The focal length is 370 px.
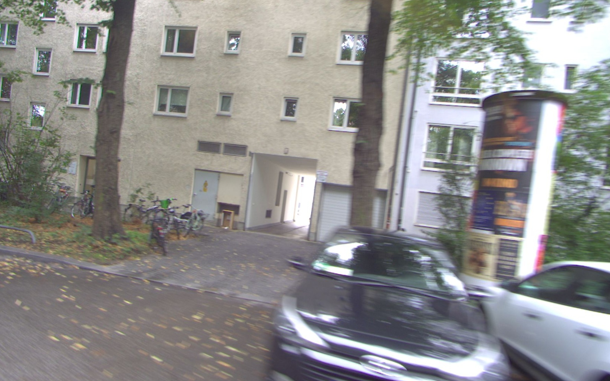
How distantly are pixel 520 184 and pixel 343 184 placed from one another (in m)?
9.22

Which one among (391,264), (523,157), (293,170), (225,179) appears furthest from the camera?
(293,170)

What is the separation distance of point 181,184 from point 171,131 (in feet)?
8.12

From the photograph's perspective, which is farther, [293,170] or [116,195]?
[293,170]

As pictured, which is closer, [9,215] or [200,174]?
[9,215]

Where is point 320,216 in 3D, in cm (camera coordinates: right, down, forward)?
(69, 114, 1630)

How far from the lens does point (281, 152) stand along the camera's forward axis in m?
16.4

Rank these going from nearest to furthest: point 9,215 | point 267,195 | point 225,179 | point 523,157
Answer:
point 523,157 < point 9,215 < point 225,179 < point 267,195

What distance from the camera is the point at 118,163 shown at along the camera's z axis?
8634 millimetres

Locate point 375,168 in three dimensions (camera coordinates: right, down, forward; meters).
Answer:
(1.39, -0.42, 7.44)

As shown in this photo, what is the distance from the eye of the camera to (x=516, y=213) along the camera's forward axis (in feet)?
22.9

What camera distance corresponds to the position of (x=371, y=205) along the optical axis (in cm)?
739

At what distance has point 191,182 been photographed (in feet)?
56.0

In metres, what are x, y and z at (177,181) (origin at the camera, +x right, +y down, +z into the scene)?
(-6.08, -0.44, 17.18)

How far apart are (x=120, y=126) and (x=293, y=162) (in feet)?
34.3

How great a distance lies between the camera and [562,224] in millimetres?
9447

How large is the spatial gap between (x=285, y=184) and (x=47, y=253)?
16.7 m

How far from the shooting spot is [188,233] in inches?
463

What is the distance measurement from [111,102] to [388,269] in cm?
733

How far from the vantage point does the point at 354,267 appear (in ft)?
15.0

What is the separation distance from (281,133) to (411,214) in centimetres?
653

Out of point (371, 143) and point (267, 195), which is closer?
point (371, 143)

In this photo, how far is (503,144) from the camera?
718 centimetres
